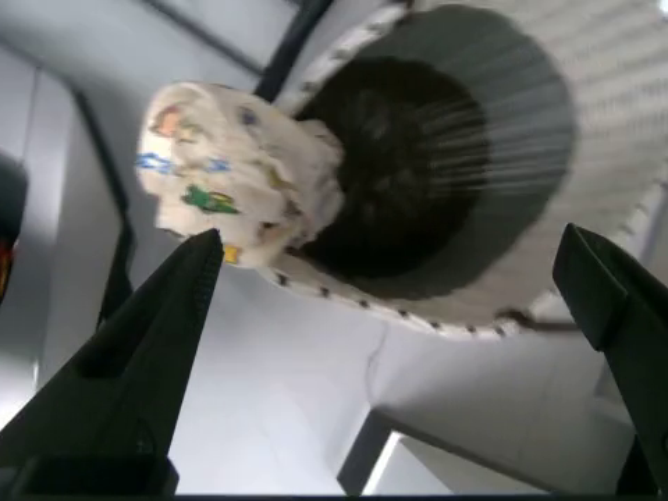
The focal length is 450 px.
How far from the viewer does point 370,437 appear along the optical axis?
837 mm

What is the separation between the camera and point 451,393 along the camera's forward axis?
36.56 inches

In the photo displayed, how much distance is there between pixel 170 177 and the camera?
0.293 meters

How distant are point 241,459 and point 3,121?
2.049 feet

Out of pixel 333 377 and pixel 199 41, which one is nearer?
pixel 199 41

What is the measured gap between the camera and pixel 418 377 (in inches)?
35.34

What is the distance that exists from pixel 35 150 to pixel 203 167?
0.256 metres

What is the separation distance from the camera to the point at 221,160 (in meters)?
0.276

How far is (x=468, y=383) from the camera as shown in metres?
0.940

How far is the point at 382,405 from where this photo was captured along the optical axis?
0.876m

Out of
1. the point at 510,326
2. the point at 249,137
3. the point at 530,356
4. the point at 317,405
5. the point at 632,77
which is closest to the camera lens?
the point at 249,137

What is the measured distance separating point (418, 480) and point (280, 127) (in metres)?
0.614

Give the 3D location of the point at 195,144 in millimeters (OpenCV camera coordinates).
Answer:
(-82, -64, 274)

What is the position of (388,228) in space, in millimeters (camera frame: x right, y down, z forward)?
(98, -39, 802)

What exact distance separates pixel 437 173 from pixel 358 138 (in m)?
0.154

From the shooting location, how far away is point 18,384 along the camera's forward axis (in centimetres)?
44.5

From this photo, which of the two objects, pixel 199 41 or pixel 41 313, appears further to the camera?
pixel 199 41

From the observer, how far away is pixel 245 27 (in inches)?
28.86

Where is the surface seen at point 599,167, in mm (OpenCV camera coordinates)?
(334, -104, 549)

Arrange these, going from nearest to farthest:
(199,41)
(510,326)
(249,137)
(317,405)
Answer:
1. (249,137)
2. (510,326)
3. (199,41)
4. (317,405)

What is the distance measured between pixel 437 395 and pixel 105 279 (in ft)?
2.239

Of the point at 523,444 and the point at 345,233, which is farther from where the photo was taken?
the point at 523,444
